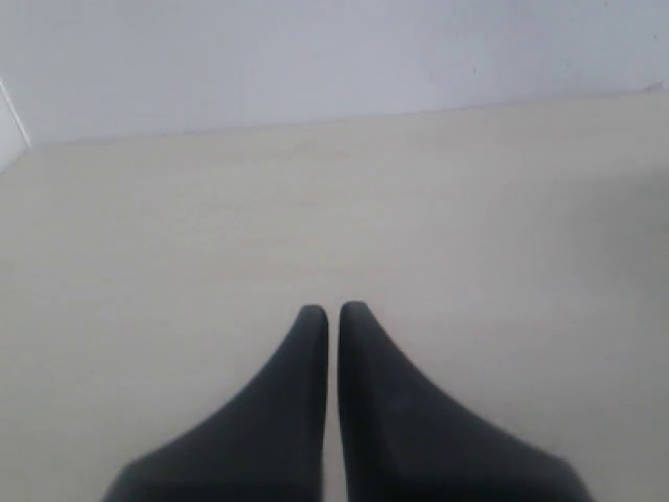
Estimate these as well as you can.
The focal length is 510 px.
I'd like the distance from the camera to point 292,157.
A: 1.31 meters B: 0.60 meters
Answer: B: 0.60 meters
Please compare point 70,371 and point 223,153 and say which is nearer to the camera.
A: point 223,153 B: point 70,371
Answer: B: point 70,371
Point 143,402 or point 401,32: which one is farther away from the camera?
A: point 401,32 B: point 143,402
Answer: A: point 401,32
Looking at this photo, is point 175,426 farther from the camera than point 77,225?
A: Yes B: No
Answer: B: No
